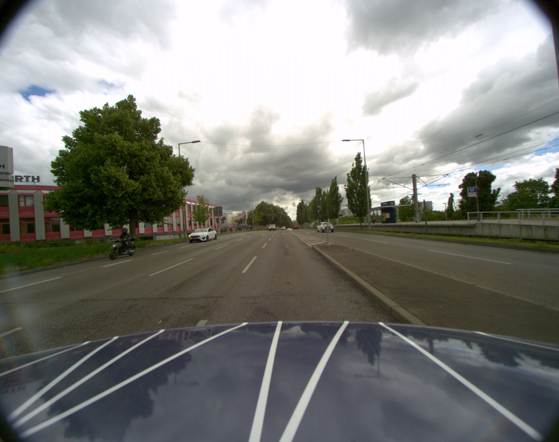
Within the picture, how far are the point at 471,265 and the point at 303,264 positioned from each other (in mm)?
5675

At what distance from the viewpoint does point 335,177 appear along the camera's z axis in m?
37.0

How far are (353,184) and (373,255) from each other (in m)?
18.9

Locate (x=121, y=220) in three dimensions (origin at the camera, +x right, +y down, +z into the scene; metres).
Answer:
(-13.08, -0.23, 16.11)

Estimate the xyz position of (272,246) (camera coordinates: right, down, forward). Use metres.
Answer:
(-0.59, 1.64, 13.92)

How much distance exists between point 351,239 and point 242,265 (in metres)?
11.9

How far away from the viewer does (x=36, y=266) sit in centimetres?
867

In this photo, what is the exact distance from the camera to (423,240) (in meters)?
13.6

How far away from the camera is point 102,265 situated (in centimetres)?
934

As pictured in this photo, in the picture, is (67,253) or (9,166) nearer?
(67,253)

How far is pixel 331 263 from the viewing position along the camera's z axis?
23.4ft

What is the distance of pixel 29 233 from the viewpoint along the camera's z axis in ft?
81.2

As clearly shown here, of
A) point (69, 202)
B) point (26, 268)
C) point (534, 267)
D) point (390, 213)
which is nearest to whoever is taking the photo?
point (534, 267)

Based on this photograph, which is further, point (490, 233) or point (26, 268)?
point (490, 233)

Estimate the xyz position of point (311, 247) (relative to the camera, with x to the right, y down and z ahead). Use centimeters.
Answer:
(200, 153, 1259)

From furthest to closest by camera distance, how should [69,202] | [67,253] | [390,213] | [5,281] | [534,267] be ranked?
1. [390,213]
2. [69,202]
3. [67,253]
4. [5,281]
5. [534,267]

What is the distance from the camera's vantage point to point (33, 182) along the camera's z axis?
84.3ft

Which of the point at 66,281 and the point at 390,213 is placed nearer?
the point at 66,281

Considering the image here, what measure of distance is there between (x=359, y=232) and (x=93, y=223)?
2434 cm

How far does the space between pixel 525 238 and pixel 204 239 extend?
24866 millimetres

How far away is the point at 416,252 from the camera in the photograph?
369 inches

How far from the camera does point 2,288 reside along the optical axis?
6.25 m

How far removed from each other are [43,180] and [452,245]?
45.3 m
